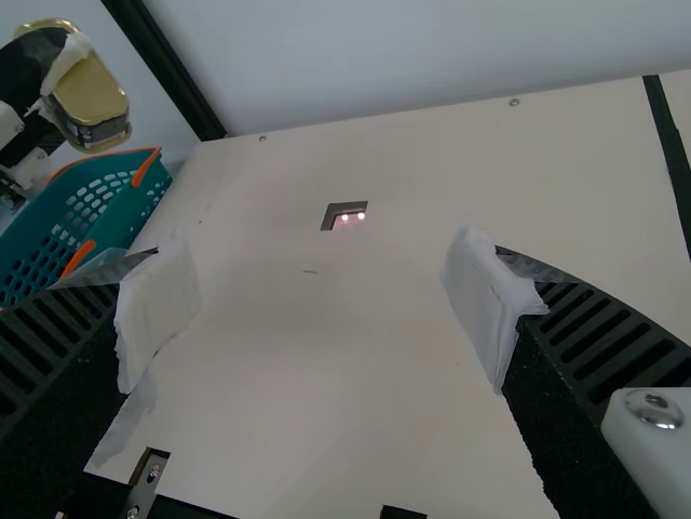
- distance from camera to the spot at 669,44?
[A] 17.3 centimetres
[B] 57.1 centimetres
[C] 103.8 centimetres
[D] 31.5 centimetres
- [B]
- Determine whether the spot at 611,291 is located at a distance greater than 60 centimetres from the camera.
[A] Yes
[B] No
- [B]
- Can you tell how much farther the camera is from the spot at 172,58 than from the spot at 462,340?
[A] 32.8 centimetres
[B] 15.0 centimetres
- [A]
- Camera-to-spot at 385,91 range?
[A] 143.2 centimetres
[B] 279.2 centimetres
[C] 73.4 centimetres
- [C]
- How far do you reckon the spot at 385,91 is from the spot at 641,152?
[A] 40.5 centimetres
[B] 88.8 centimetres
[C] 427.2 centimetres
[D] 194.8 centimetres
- [A]
